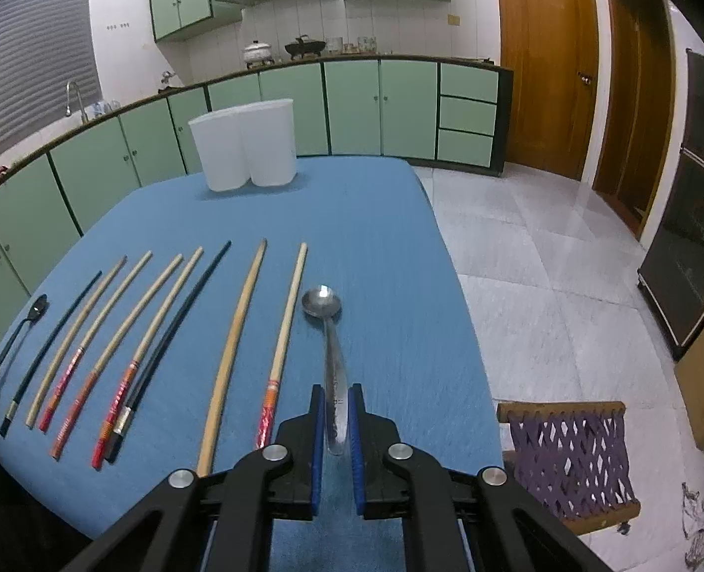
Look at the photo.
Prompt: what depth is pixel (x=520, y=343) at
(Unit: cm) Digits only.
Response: 81.0

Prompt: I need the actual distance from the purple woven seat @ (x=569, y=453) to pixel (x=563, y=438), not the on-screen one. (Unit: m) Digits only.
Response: 0.028

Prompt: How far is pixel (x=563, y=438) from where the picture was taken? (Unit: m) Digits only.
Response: 0.355

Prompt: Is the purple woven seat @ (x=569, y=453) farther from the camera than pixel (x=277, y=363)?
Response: Yes

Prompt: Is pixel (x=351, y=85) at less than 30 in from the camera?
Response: No

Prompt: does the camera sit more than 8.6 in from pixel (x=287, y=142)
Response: Yes

